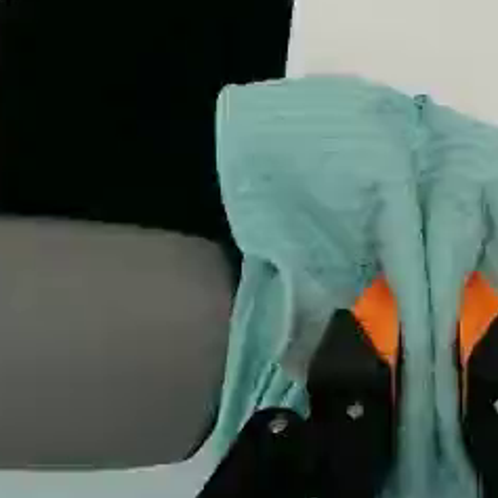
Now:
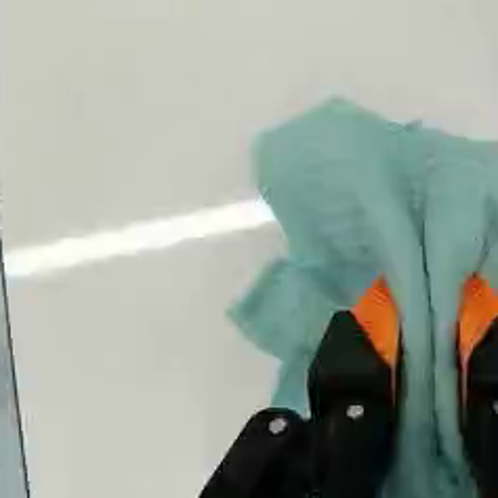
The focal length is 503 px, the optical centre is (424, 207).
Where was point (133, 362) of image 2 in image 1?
out of view
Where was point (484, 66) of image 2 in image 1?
out of view
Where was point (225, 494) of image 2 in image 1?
on the gripper
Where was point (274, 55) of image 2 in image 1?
out of view
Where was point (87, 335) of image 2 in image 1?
out of view
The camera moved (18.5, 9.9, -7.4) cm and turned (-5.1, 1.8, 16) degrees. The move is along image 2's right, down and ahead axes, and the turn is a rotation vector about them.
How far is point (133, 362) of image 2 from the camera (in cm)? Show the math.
Same point in image 1: out of view, so can't triangulate
Estimated depth ≈ 25.4 cm
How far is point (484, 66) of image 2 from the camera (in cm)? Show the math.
Same point in image 1: out of view, so can't triangulate
Estimated depth ≈ 28.7 cm
